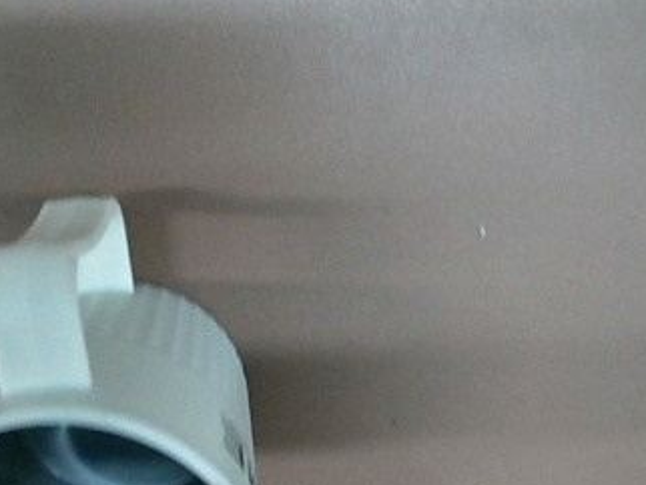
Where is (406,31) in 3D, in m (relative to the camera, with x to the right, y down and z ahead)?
(0.024, -0.060, 0.231)

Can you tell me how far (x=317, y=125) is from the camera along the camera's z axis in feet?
0.771

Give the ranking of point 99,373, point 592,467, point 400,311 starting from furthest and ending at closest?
point 592,467 > point 400,311 > point 99,373

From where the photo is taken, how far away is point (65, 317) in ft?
0.535

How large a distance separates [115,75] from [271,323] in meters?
0.087

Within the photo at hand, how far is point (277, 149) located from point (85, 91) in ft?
0.187

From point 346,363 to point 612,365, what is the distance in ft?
0.306

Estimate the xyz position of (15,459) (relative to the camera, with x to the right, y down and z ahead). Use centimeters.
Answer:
(-9.7, 6.9, 23.8)

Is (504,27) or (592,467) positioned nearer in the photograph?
(504,27)

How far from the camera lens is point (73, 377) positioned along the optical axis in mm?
162

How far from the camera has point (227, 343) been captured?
0.797ft

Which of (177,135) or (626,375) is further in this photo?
(626,375)

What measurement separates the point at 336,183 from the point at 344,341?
0.052m

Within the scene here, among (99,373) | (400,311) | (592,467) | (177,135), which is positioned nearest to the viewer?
(99,373)

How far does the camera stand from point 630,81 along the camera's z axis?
9.50 inches

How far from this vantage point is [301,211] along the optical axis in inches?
9.47

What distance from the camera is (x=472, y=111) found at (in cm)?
23.9

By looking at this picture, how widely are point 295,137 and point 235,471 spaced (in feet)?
0.349

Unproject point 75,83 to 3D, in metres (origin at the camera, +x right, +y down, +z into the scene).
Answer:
(-0.070, -0.044, 0.225)

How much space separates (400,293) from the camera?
0.822 feet

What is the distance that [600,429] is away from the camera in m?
0.271

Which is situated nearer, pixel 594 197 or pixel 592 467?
pixel 594 197

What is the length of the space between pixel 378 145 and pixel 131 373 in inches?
4.15
